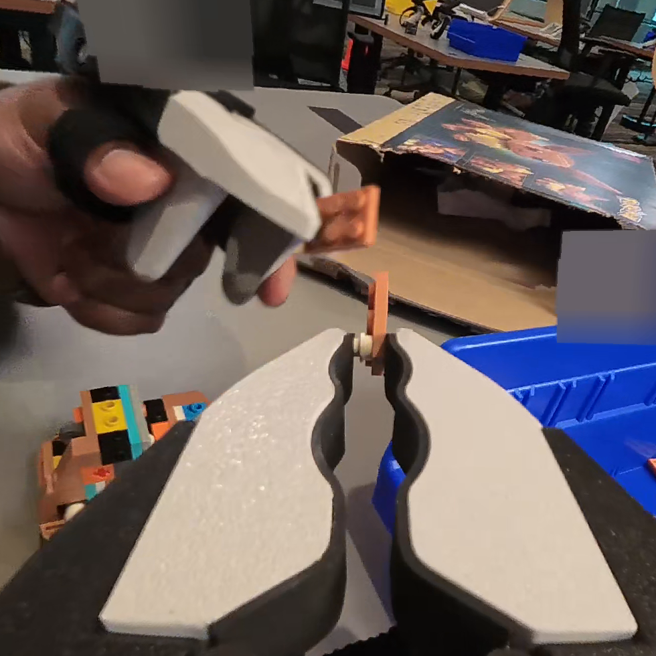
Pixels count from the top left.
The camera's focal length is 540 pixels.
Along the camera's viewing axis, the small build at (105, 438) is 19.0 cm out.
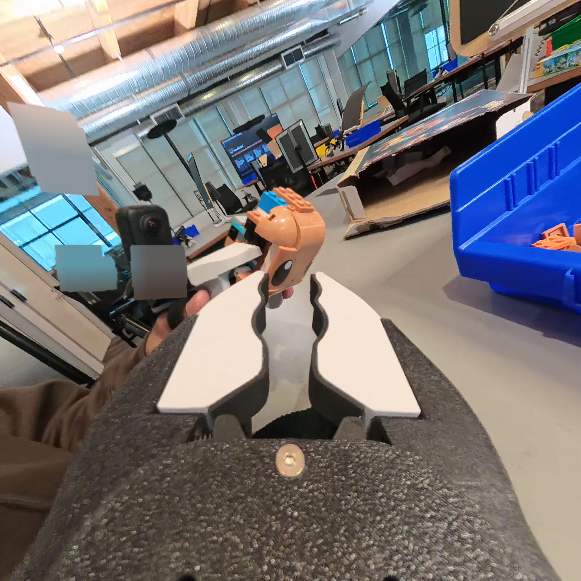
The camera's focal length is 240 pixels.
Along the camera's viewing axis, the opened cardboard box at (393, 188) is 50.2 cm out.
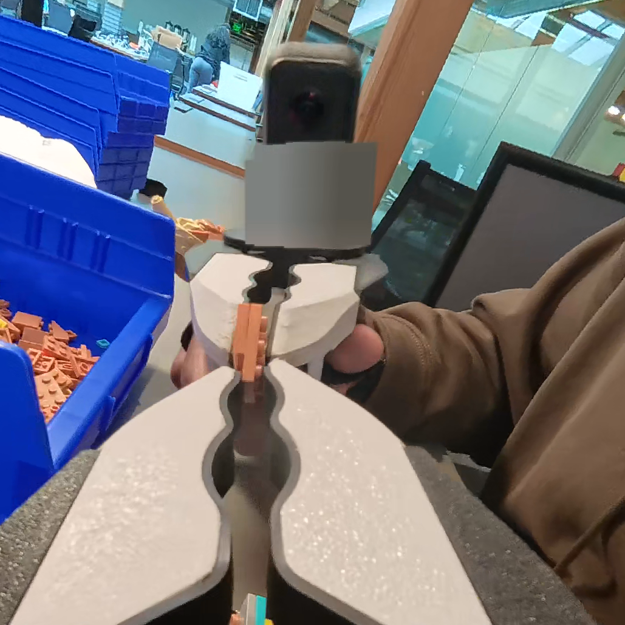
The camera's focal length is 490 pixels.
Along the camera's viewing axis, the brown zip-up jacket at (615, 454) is 28.1 cm out.
